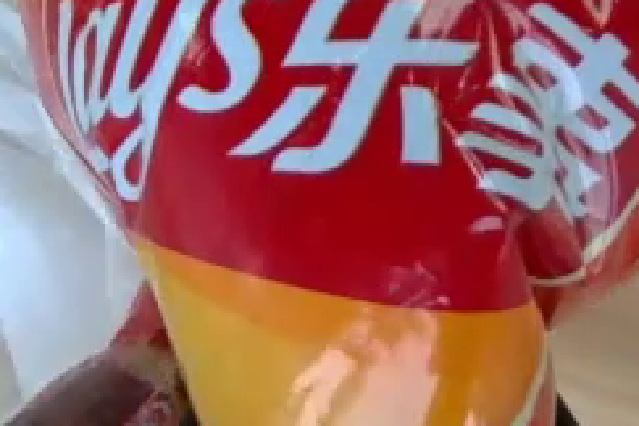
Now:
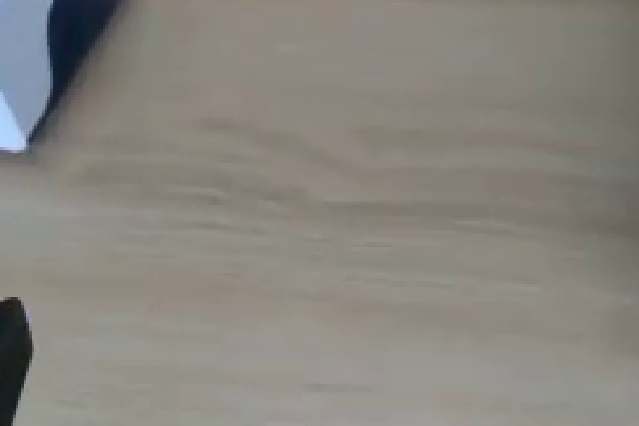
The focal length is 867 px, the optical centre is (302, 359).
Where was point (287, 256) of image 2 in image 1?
out of view
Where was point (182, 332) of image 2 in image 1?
out of view
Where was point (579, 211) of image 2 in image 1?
out of view
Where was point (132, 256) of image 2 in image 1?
out of view
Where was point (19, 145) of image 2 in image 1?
out of view
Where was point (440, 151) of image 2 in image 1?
out of view
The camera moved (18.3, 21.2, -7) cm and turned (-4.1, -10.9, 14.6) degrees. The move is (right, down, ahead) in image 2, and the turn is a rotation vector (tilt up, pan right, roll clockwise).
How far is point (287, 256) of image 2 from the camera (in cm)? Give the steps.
Match in image 1: out of view, so can't triangulate
Depth ≈ 30.2 cm
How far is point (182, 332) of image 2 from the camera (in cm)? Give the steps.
Match in image 1: out of view, so can't triangulate
Depth ≈ 29.3 cm
